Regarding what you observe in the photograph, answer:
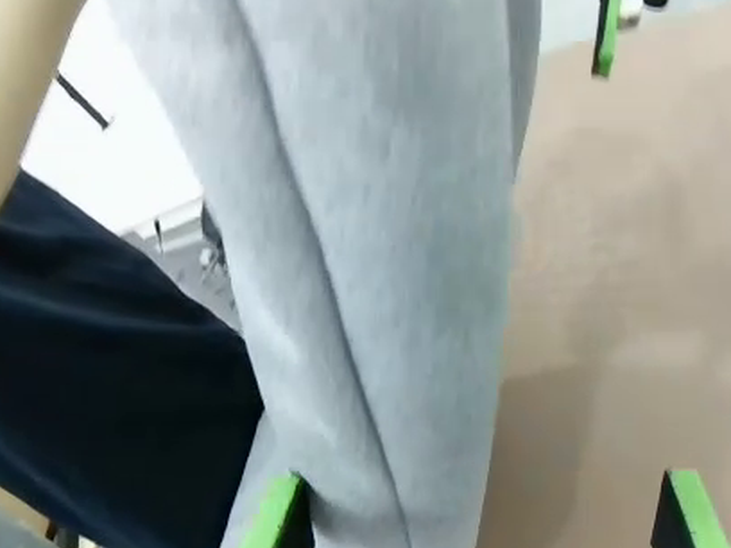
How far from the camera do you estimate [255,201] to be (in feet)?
0.32

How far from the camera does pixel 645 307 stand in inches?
19.75

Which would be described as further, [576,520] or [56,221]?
[56,221]

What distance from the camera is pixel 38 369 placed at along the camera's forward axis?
0.51m

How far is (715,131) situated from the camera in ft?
1.84

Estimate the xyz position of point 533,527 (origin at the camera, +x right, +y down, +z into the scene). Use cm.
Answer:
(12.4, 18.8, 44.6)

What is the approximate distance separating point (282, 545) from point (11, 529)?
6.662ft

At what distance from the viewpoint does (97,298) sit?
58.2 cm

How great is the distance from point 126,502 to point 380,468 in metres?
0.54

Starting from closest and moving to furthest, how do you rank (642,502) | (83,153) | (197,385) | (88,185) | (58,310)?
(642,502) → (58,310) → (197,385) → (88,185) → (83,153)

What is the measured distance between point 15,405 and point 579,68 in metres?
0.71

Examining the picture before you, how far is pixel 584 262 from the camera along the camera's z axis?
56.6cm

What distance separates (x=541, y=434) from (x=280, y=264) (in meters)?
0.43

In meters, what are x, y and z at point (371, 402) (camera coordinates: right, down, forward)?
(0.001, 0.023, 0.117)

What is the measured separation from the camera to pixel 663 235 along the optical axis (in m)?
0.53

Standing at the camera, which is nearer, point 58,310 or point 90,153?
point 58,310

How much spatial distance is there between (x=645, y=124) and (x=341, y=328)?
612mm

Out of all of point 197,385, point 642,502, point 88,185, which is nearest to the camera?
point 642,502

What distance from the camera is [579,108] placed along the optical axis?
2.271ft

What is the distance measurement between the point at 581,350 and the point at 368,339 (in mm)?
445

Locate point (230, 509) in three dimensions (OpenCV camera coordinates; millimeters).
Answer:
(-146, 253, 655)

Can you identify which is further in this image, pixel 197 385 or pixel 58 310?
pixel 197 385

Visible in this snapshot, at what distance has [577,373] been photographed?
0.50 metres
